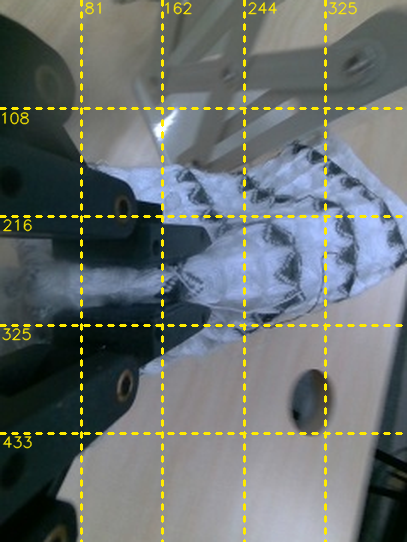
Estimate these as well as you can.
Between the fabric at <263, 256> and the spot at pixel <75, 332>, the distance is 6.5 cm.
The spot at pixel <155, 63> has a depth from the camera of 19.0 cm.
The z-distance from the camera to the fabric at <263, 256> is 12.1 cm.
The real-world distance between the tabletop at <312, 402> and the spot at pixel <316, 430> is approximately 2.2 cm.
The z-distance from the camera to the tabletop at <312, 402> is 31.2 cm.
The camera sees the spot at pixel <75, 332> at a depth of 8.2 cm.
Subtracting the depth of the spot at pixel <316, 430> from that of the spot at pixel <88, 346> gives -21.9 cm.
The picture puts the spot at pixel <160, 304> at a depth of 9.3 cm.
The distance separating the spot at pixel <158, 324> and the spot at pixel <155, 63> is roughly 16.6 cm.
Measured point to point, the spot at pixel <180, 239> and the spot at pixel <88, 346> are 3.2 cm apart.
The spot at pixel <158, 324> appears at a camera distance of 8.1 cm.
